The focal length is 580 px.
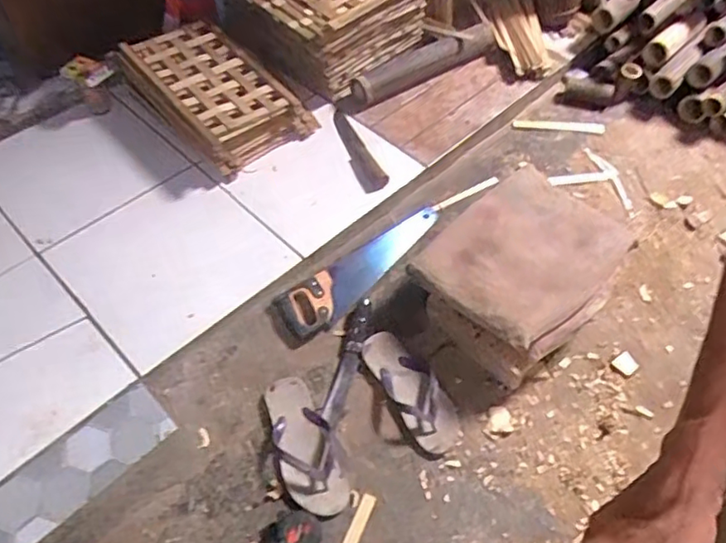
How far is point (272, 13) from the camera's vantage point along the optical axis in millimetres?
1261

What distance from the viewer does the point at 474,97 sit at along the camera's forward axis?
149.3cm

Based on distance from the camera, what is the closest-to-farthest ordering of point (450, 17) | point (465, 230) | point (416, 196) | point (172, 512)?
point (172, 512)
point (465, 230)
point (416, 196)
point (450, 17)

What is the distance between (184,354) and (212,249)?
0.22 metres

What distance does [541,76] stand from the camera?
156.2 centimetres

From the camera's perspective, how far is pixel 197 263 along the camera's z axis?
1153 millimetres

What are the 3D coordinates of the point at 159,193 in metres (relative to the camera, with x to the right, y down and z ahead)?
(-0.440, -0.169, 1.257)

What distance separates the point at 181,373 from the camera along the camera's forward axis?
1.09m

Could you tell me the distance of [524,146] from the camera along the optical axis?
147.4cm

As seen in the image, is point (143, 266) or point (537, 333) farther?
point (143, 266)

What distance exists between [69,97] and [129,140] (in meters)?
0.22

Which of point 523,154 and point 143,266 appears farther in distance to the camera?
point 523,154

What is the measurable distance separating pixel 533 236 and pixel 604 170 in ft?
1.46

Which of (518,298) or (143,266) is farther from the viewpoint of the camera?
(143,266)

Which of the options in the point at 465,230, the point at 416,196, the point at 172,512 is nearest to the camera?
the point at 172,512

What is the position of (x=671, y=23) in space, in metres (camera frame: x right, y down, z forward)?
(0.791, -0.636, 1.504)

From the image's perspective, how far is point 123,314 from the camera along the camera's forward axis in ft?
3.73

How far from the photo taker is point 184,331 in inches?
44.58

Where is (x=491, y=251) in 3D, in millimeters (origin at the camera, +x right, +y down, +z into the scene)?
(245, -39, 1118)

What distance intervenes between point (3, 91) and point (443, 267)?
1.07 meters

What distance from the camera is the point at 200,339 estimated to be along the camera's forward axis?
1.13 meters

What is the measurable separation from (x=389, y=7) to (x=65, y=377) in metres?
1.06

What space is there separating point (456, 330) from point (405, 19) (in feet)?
2.59
